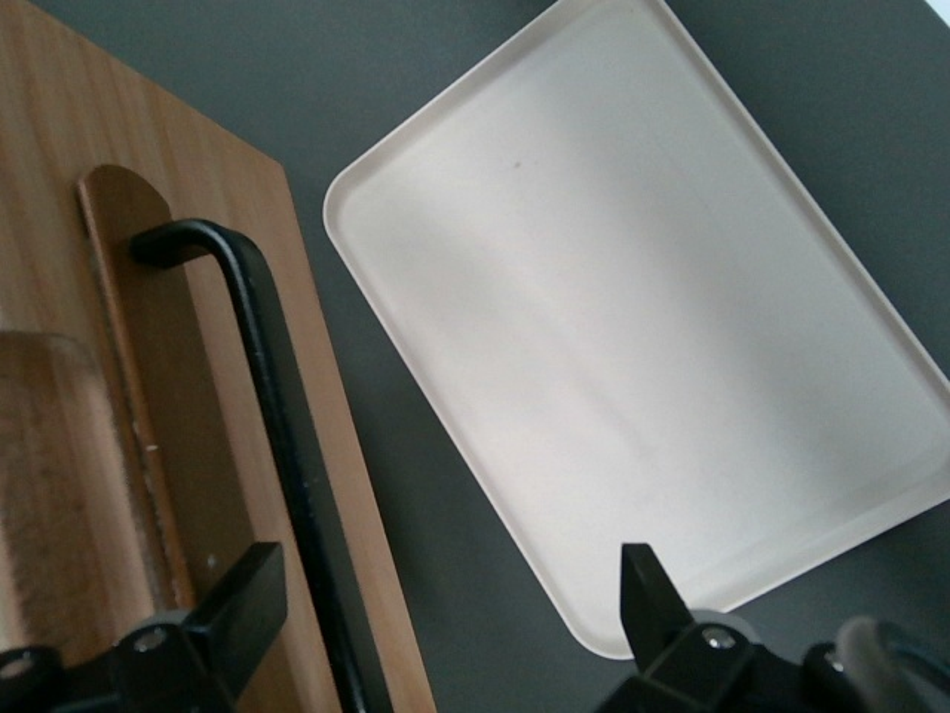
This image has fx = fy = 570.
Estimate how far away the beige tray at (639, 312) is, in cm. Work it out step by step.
Real span ≈ 39.1 cm
Edges: (485, 60), (801, 574)
Span in the image = √((801 − 485)² + (574 − 60)²) = 603 px
Depth = focal length × real span ÷ span in the image = 570 × 39.1 ÷ 603 = 37.0 cm
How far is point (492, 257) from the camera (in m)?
0.393
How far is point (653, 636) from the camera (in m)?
0.109
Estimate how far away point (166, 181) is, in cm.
17.1
